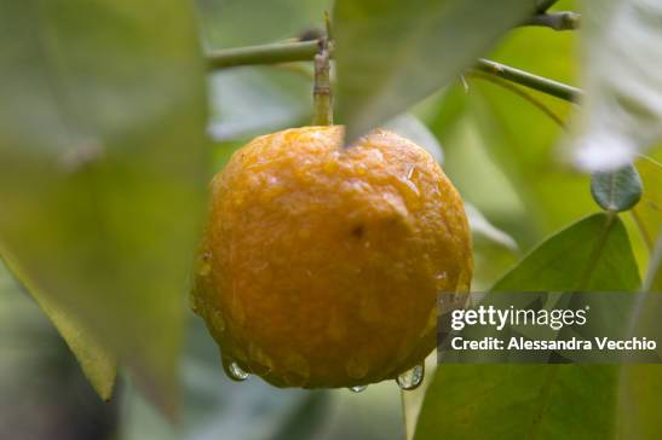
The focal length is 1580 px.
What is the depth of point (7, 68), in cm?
31.2
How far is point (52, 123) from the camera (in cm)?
30.5
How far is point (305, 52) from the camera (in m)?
0.437
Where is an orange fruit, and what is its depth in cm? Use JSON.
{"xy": [328, 256], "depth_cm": 38.4}
